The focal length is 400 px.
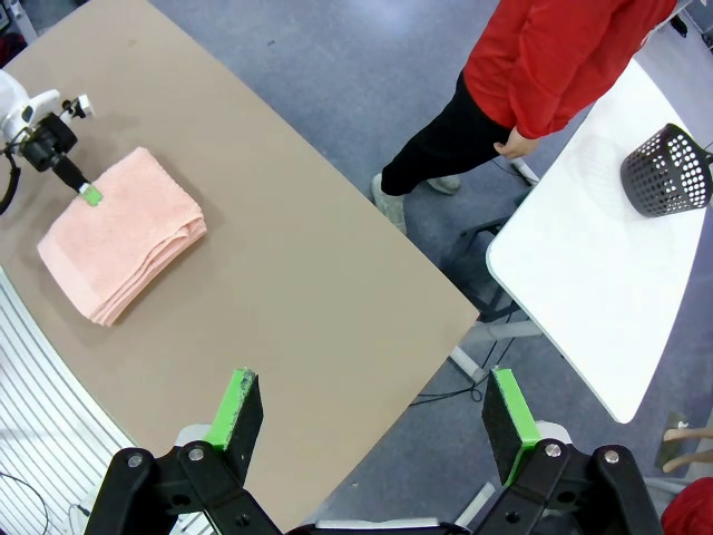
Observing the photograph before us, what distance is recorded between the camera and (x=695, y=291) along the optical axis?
220.4 cm

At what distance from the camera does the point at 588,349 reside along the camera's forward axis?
81.8 centimetres

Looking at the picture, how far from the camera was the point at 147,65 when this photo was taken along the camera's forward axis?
690mm

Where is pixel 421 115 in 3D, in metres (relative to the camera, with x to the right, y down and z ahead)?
(0.316, -0.789, 1.863)

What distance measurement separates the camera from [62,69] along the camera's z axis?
25.34 inches

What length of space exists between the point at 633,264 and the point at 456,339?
0.595m

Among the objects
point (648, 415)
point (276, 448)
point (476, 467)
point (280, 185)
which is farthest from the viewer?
point (648, 415)

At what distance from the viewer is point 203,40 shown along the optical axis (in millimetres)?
1673

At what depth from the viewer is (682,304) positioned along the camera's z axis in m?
2.133

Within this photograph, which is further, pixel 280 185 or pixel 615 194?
pixel 615 194

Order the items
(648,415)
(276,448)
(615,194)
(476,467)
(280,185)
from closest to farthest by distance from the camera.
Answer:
(276,448), (280,185), (615,194), (476,467), (648,415)

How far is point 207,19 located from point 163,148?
1565mm

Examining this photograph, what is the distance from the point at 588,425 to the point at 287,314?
1.888m

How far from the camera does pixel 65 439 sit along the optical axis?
0.647 meters

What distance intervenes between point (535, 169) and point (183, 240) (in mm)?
1918

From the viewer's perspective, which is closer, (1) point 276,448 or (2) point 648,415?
(1) point 276,448

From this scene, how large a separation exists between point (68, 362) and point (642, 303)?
130.8 cm

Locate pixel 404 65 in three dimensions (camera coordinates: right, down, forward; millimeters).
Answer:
(249, -1101, 1905)

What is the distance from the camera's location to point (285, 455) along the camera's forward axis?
0.626 m

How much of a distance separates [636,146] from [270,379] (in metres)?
1.226

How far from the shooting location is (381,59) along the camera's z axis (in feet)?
6.160

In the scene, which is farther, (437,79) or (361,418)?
(437,79)

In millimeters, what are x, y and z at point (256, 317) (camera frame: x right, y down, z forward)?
(-169, 69, 659)
